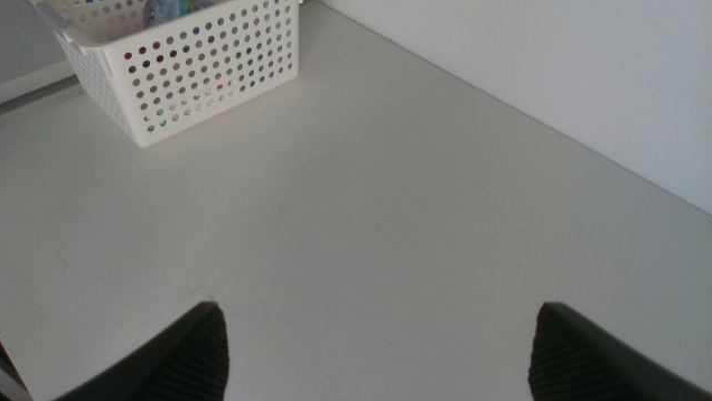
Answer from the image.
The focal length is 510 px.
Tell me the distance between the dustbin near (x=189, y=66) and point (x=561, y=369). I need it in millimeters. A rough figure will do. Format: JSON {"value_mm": 543}
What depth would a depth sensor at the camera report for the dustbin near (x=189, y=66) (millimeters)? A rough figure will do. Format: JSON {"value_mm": 562}
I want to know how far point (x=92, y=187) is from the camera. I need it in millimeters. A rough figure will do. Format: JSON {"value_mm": 560}
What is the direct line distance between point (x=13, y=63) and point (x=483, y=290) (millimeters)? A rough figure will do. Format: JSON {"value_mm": 634}
